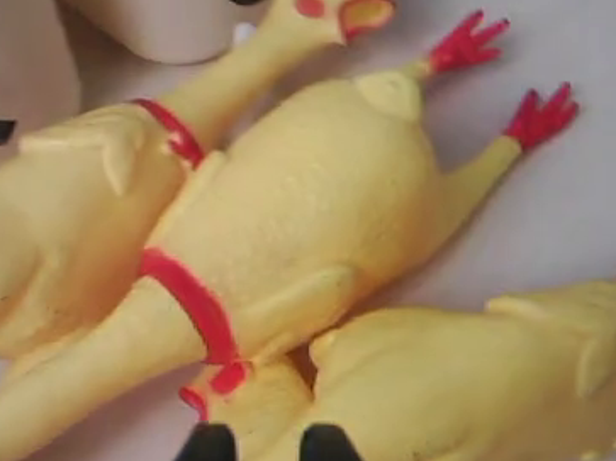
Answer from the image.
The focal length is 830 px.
viewer distance to point (41, 394):
11 in
range to point (565, 429):
11 in
nearer to lens (point (569, 122) / point (343, 295)):
point (343, 295)
viewer distance to point (387, 275):
13 in
point (173, 163) distance from viewpoint:
14 in
Euclidean point (565, 429)–point (173, 163):
7 in
point (87, 433) distance from viewpoint:
14 in
